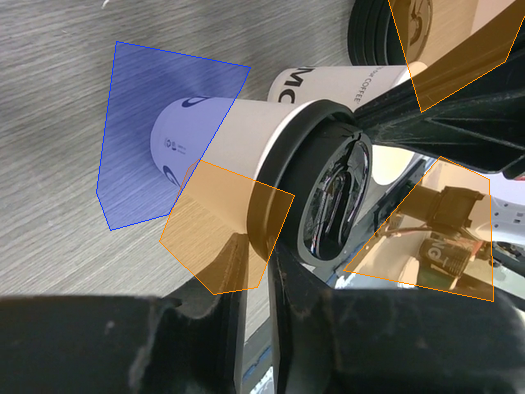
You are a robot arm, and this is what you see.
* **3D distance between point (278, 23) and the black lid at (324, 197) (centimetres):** 17.5
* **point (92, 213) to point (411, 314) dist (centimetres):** 20.7
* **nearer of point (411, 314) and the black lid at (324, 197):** point (411, 314)
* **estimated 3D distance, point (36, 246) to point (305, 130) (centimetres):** 16.5
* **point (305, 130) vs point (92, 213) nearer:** point (305, 130)
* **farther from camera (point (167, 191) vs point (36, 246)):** point (167, 191)
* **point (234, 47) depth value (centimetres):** 23.4
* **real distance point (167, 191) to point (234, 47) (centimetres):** 11.5
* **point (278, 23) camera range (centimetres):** 25.7
